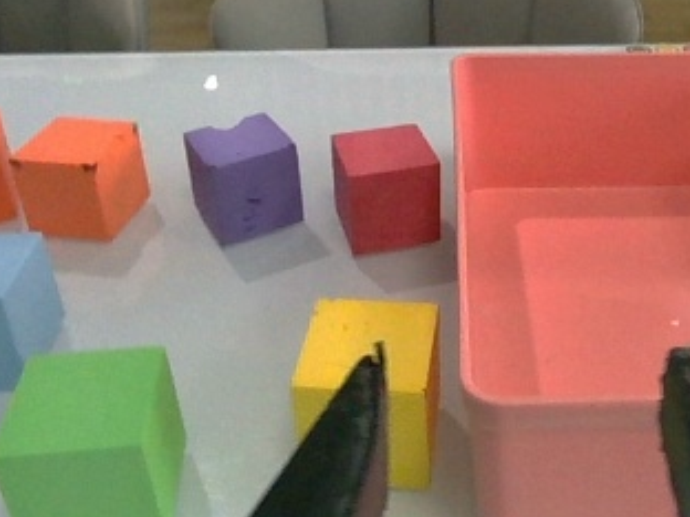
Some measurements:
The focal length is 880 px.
> how wide the purple cube at pixel x=244, y=169 is? Use centimetres. Format: JSON
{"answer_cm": 7.5}
> Compute the depth of the purple cube at pixel x=244, y=169 in camera coordinates. Use centimetres. Format: JSON
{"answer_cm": 55.9}
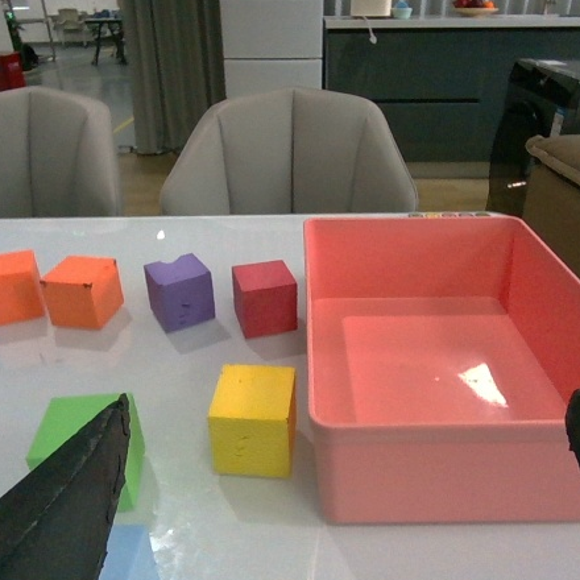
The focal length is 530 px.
> how wide the yellow foam cube at pixel x=253, y=402 is? Use centimetres. Format: JSON
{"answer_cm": 6.2}
> Compute the depth of the yellow foam cube at pixel x=253, y=402 in camera coordinates. Use centimetres. Format: JSON
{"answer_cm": 39.1}
